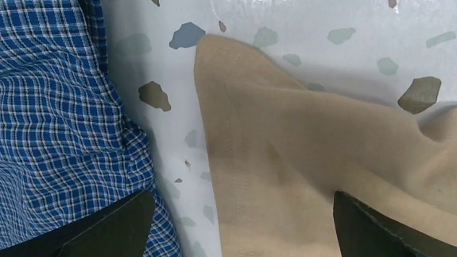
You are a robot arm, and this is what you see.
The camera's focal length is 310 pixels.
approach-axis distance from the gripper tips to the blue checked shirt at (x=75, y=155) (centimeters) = 2.8
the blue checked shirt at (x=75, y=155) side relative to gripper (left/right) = left
